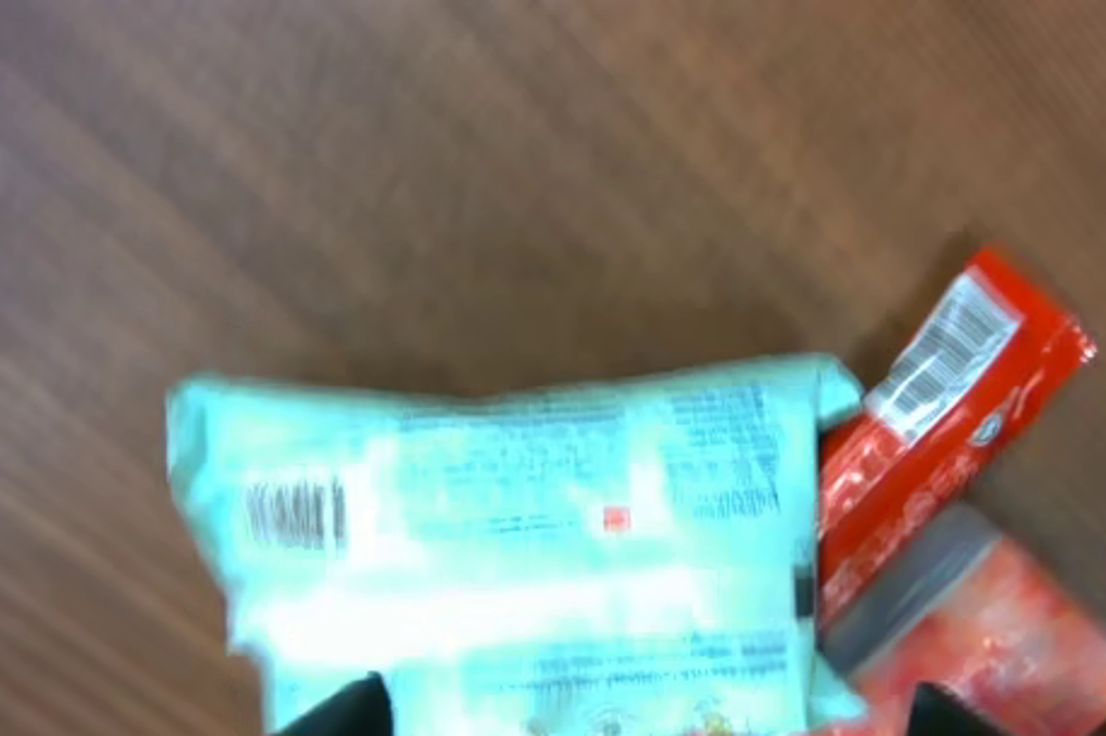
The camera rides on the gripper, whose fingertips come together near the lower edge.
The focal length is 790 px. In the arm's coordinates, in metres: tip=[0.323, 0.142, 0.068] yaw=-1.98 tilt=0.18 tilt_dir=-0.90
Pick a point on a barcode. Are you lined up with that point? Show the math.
Barcode: at (969, 329)
Where the gripper would land: (626, 574)
Offset right in the picture ~ 0.069 m
Offset up in the picture ~ 0.037 m
Picture right, in the arm's axes = (cos(yaw), sin(yaw)) = (cos(-1.98), sin(-1.98)) = (-0.398, -0.917)
Picture up, in the arm's axes = (-sin(yaw), cos(yaw)) = (0.917, -0.398)
Move = offset right * picture right + offset up * picture up = 0.069 * (-0.398, -0.917) + 0.037 * (0.917, -0.398) = (0.006, -0.078) m
New position = tip + move = (0.323, 0.142) + (0.006, -0.078) = (0.329, 0.064) m
Length of the move = sqrt(0.006**2 + (-0.078)**2) = 0.078 m
Lined up (within 0.02 m)? 0.078 >= 0.02, so no
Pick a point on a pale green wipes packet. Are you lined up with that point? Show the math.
Pale green wipes packet: at (534, 551)
Where the gripper would land: (626, 574)
Offset right in the picture ~ -0.016 m
Offset up in the picture ~ 0.004 m
Picture right, in the arm's axes = (cos(yaw), sin(yaw)) = (cos(-1.98), sin(-1.98)) = (-0.398, -0.917)
Picture up, in the arm's axes = (-sin(yaw), cos(yaw)) = (0.917, -0.398)
Move = offset right * picture right + offset up * picture up = -0.016 * (-0.398, -0.917) + 0.004 * (0.917, -0.398) = (0.010, 0.013) m
New position = tip + move = (0.323, 0.142) + (0.010, 0.013) = (0.333, 0.155) m
Length of the move = sqrt(0.010**2 + 0.013**2) = 0.016 m
Lined up (within 0.02 m)? 0.016 < 0.02, so yes
